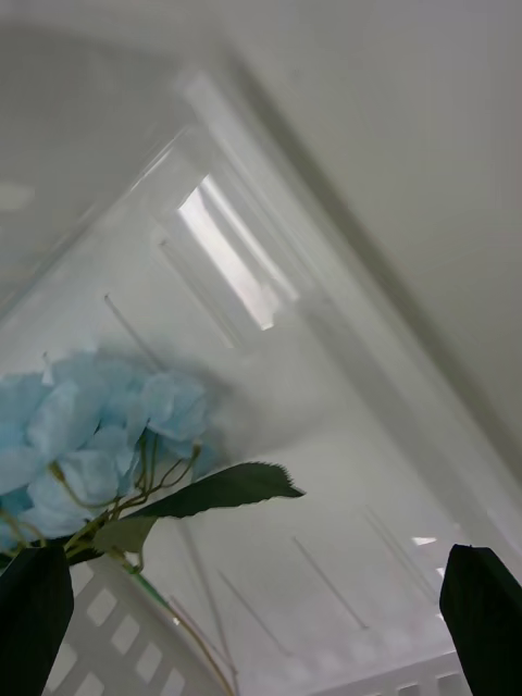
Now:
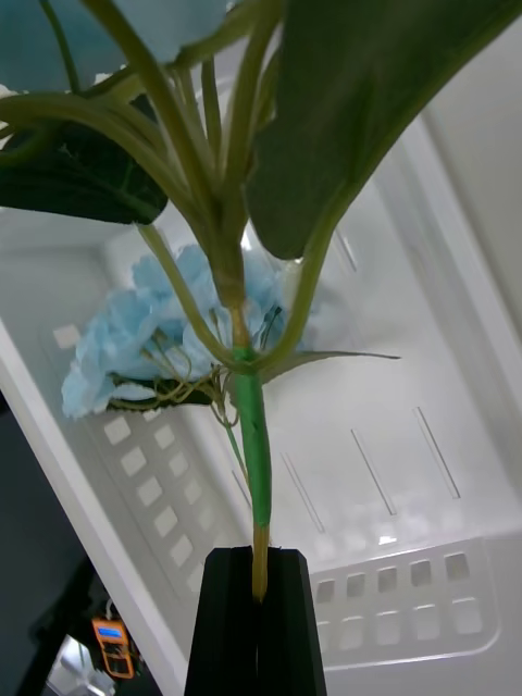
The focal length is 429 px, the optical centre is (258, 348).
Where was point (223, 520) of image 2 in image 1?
[173, 655]
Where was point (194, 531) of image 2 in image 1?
[130, 690]
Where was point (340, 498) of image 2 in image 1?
[300, 616]
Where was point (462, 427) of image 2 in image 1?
[424, 522]
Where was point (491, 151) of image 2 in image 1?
[383, 178]
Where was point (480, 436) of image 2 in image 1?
[447, 530]
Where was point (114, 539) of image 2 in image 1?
out of view
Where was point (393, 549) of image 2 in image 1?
[374, 668]
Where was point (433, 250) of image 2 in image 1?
[338, 315]
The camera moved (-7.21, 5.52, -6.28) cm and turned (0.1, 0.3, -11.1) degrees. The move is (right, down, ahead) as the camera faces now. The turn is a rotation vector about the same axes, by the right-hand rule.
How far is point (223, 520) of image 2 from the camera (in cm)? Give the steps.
Same point in image 1: (173, 655)
Lens distortion: too large to triangulate
Estimated depth ~ 35.7 cm
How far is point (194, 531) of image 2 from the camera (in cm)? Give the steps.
Same point in image 1: (130, 690)
Lens distortion: too large to triangulate
Estimated depth ~ 32.7 cm
